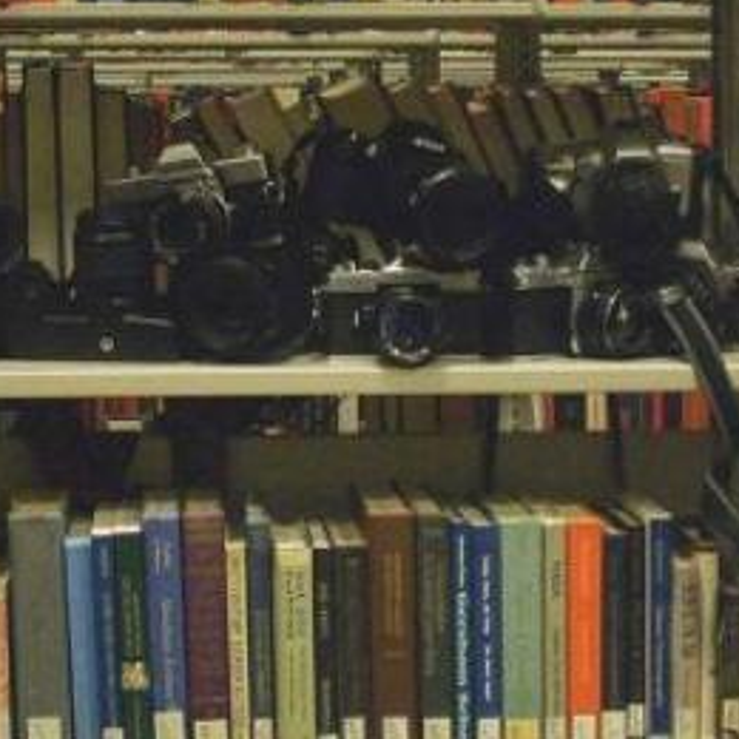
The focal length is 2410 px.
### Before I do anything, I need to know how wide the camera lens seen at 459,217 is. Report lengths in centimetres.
7.3

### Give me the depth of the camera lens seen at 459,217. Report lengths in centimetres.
181.9

